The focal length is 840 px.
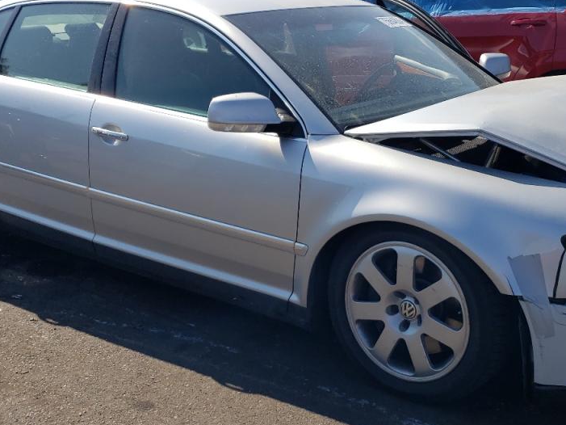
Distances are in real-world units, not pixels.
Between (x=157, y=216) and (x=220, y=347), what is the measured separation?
673mm

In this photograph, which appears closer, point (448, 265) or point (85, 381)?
point (448, 265)

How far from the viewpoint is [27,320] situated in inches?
170

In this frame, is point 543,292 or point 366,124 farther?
point 366,124

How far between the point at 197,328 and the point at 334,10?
5.75ft

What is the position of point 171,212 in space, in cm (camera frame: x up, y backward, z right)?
(0, -390, -51)

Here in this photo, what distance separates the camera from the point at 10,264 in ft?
16.7

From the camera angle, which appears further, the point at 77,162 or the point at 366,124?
the point at 77,162

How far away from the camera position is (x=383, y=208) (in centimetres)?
319

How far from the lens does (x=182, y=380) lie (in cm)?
364

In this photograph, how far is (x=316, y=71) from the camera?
3.77 meters

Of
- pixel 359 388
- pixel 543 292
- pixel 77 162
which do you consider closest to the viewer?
pixel 543 292

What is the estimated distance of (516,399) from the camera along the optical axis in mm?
3353

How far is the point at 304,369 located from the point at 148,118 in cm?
137

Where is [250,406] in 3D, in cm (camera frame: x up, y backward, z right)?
(-78, -341, -13)

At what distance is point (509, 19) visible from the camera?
6545mm

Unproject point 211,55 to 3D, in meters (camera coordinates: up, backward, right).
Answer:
(0.72, -3.89, -0.32)

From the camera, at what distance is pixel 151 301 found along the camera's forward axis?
14.8 ft

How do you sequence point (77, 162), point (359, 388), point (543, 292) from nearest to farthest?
point (543, 292)
point (359, 388)
point (77, 162)

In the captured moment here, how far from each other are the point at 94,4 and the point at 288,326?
1934 millimetres

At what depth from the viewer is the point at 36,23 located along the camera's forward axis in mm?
4730

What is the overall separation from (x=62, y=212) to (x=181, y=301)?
77 centimetres

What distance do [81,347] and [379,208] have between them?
1.66 metres
